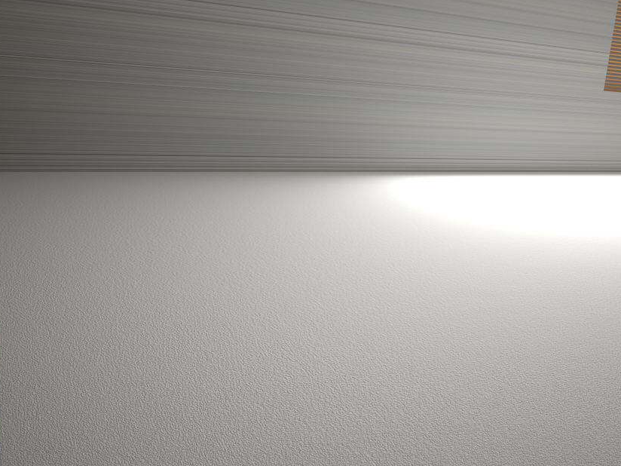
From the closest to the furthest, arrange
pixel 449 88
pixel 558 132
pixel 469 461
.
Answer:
pixel 469 461
pixel 449 88
pixel 558 132

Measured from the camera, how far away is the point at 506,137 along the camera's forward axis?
484 centimetres

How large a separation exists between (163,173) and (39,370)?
2286 millimetres

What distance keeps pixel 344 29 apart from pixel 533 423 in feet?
9.87

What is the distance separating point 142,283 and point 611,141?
14.7 feet

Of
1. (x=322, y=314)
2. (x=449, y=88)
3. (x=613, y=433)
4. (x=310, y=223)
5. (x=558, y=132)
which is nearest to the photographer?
(x=613, y=433)

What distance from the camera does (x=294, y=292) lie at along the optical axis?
2.19m

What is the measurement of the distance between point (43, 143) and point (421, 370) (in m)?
2.54

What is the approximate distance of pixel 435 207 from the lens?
11.7ft

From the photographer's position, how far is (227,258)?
2.46 m

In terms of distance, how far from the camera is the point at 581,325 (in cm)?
213

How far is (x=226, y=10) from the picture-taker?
3674mm

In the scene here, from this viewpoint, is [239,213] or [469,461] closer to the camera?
[469,461]

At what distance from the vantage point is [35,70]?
3.36 m

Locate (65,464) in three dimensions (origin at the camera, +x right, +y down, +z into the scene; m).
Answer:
(-0.44, 0.41, 1.28)

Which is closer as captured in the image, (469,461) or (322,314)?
(469,461)

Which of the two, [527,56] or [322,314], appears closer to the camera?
[322,314]

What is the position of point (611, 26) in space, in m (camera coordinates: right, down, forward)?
(2.36, -1.61, 5.00)

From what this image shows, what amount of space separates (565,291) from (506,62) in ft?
8.79

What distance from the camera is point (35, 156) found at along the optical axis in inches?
137

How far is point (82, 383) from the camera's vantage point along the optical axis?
5.09 feet

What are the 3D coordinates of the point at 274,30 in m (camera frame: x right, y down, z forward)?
(-0.21, -1.19, 3.83)

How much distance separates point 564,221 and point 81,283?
2.51 m
